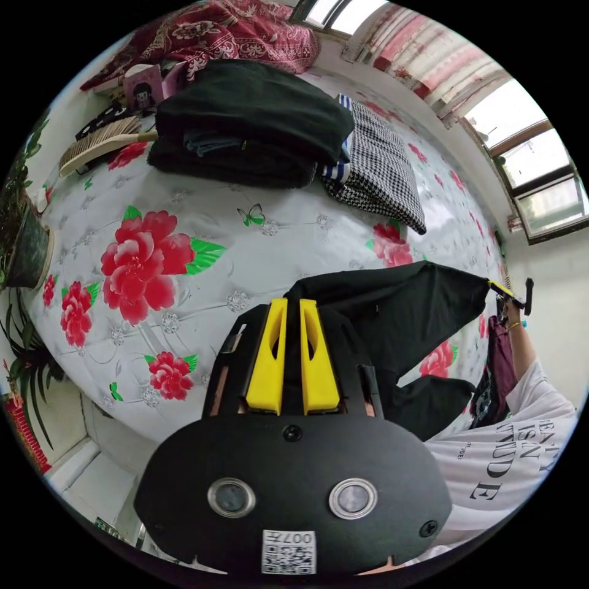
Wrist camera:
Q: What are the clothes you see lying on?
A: They are lying on a white, bed-like surface printed with red flowers and green leaves.
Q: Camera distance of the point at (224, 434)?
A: It's about 1.7 inches away.
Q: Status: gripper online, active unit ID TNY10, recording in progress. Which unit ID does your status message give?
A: Unit ID TNY10.
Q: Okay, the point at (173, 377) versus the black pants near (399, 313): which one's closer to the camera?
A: I'd say the point at (173, 377).
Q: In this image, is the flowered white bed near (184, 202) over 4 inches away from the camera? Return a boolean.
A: True
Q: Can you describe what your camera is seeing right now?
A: I see a black gripper with yellow fingers over a white surface printed with red flowers, where a black garment is spread out near folded clothes, with a person in a white printed shirt at the right and windows behind.
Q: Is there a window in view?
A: Yes, there is a window on the right side.
